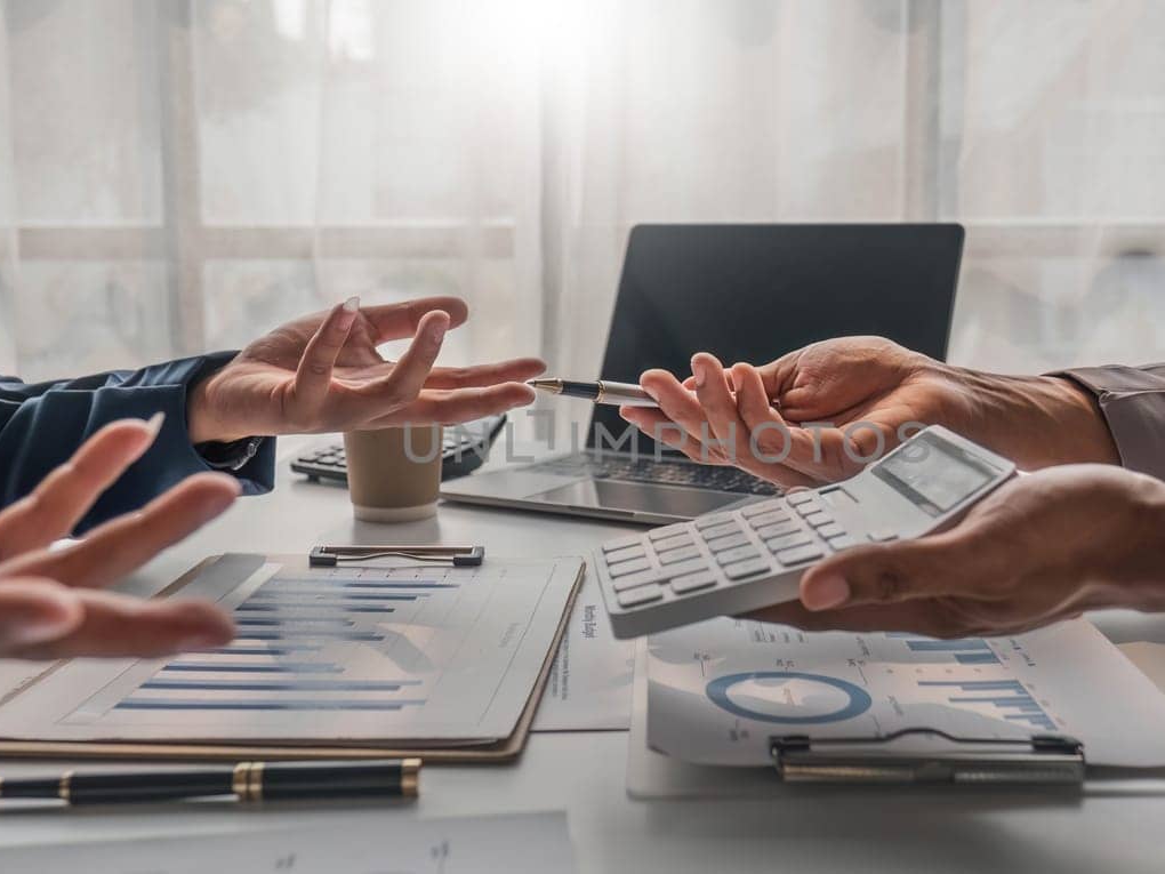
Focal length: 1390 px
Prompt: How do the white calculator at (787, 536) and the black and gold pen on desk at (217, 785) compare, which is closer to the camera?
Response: The black and gold pen on desk

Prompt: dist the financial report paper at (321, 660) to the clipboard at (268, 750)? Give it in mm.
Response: 76 millimeters

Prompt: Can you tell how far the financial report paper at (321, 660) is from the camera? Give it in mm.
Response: 511 millimeters

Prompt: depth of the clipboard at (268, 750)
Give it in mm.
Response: 437 millimeters

